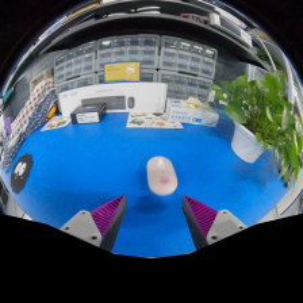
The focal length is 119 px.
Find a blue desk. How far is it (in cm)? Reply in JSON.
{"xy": [81, 169], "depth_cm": 25.8}
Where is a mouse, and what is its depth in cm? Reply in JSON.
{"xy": [161, 173], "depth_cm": 23.2}
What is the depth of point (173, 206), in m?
0.210
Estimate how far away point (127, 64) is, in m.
0.365
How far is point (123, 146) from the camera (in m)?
0.333
